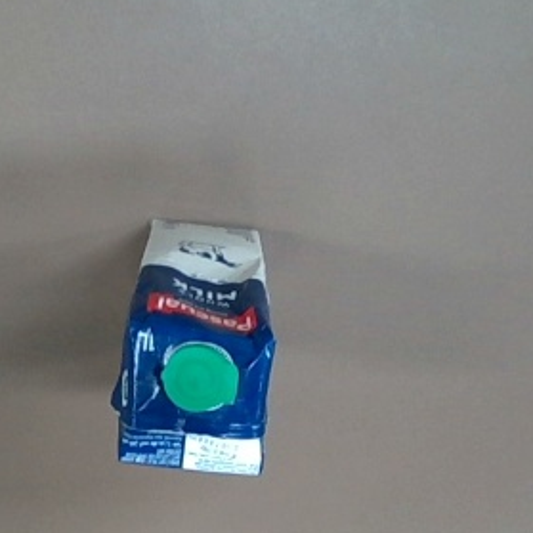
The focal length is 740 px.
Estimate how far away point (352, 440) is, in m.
0.584
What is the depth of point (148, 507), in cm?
60.2
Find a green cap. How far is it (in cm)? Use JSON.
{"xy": [199, 371], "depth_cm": 34.3}
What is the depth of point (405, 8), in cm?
46.8
